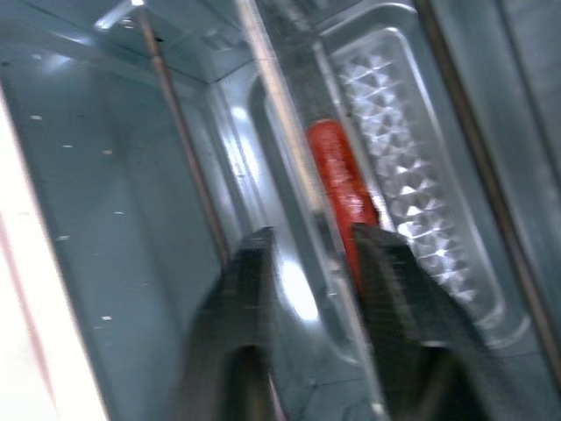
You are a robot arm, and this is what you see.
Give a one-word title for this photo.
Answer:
Tray
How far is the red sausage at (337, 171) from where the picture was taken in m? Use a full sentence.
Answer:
From the viewpoint of this photo, the red sausage at (337, 171) is 0.108 metres away.
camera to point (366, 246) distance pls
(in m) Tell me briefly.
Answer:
The image puts point (366, 246) at a depth of 0.082 metres.
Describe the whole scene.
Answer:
A wrist camera looks down at a shiny metal tray with a bumpy, textured base, and a red, rounded object lies on it. Thin bars or edges cross the view diagonally over a grey-blue surface, and a pale strip runs along the left side. The dark, blurry fingers of the gripper reach in from the bottom.
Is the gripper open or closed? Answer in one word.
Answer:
Open
